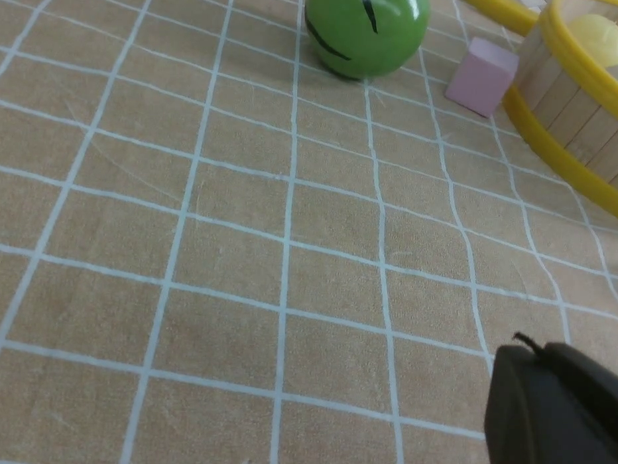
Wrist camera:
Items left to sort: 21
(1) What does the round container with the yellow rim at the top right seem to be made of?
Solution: Wood or bamboo
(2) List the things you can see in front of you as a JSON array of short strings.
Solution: ["green round object with dark stripes", "pink block", "round container with yellow rim", "yellow object in the container", "tan surface with a pale grid", "black gripper"]
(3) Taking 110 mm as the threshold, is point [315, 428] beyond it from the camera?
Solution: yes
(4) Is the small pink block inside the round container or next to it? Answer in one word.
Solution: Next
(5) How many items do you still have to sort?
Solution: 21 items
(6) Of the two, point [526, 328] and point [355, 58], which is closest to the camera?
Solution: point [526, 328]
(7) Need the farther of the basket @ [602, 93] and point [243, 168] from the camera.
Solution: the basket @ [602, 93]
